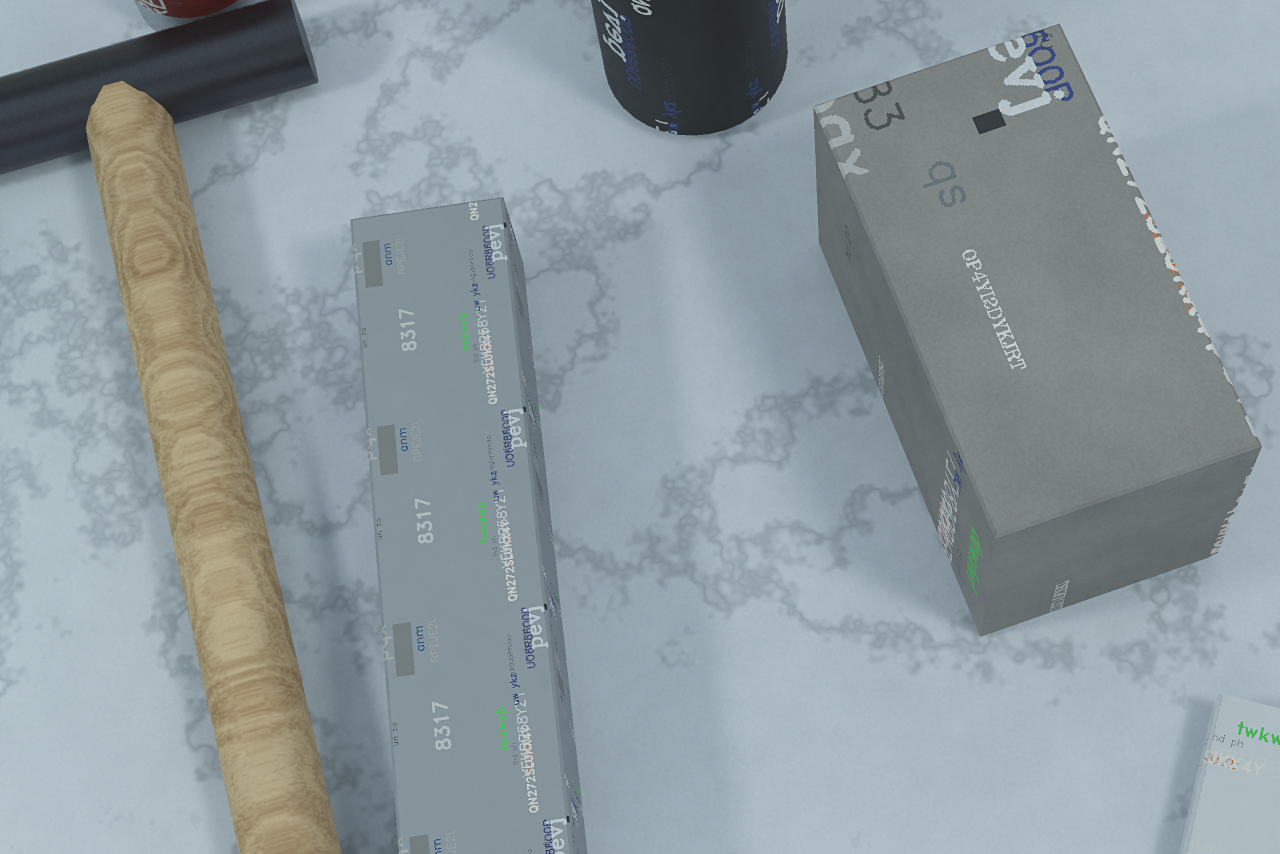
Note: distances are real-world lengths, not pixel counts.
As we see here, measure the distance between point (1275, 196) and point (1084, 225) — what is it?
0.11 metres

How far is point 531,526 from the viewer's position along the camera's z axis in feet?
1.93

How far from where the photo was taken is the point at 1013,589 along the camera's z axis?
1.899ft

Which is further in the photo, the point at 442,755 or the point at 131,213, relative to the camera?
the point at 131,213

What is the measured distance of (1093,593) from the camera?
0.60 meters

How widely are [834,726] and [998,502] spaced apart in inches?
3.63

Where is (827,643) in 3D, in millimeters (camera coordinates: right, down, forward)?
(49, 56, 611)

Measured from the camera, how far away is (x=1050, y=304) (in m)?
0.56

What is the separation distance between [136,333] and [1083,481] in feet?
0.86

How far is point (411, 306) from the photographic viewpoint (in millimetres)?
613

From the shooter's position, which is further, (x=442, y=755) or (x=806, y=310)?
(x=806, y=310)

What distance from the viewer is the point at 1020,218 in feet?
1.86

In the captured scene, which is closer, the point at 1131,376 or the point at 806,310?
the point at 1131,376

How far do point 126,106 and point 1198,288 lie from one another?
0.994 ft

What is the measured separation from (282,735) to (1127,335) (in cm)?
23.0

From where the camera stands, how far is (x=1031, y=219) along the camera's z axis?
22.33 inches

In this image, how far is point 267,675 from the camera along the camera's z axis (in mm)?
596

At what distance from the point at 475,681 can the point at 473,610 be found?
1.8 centimetres

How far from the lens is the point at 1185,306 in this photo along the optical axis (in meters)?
0.56

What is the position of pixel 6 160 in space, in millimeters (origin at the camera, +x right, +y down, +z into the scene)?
(-181, -76, 672)

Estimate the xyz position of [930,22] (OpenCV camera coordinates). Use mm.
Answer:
(84, -117, 680)
